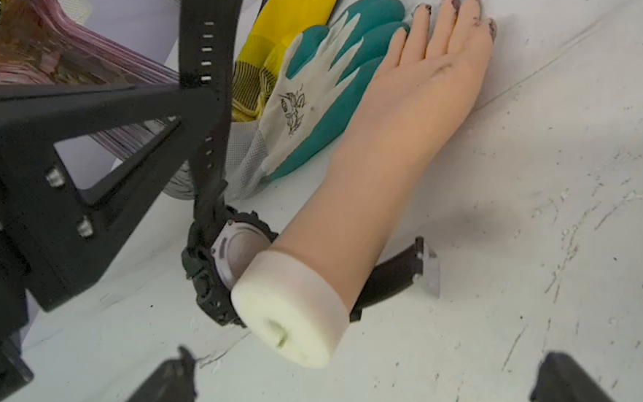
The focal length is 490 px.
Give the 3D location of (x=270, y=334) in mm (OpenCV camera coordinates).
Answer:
(-20, 49, 218)

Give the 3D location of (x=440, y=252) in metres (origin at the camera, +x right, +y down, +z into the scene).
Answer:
(0.067, 0.024, 0.279)

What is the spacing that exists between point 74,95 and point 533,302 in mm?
210

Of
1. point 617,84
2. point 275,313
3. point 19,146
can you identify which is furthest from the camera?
point 617,84

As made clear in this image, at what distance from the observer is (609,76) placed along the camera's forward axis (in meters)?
0.24

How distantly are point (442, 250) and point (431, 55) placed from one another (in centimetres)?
10.8

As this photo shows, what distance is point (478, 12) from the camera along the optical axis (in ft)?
0.97

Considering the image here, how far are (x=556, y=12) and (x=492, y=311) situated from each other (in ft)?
0.56

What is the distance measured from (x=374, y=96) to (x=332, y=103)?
9.4cm

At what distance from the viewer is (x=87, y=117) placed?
6.69 inches

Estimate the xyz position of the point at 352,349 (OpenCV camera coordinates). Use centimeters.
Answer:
(1.9, 7.5, 29.9)

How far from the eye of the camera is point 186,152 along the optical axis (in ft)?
0.66

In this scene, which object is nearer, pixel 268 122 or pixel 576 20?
pixel 576 20

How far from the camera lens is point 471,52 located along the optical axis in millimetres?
269

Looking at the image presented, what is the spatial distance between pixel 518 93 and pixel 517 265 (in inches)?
3.76

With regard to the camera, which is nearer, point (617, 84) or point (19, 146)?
point (19, 146)

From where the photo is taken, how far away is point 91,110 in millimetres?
170

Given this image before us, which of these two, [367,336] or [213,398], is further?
[213,398]

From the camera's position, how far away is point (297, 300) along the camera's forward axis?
0.680 feet

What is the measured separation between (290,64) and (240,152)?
8.5cm

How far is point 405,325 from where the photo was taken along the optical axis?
0.28 metres

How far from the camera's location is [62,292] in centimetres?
18.4

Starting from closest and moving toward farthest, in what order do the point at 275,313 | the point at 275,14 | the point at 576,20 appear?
the point at 275,313 < the point at 576,20 < the point at 275,14
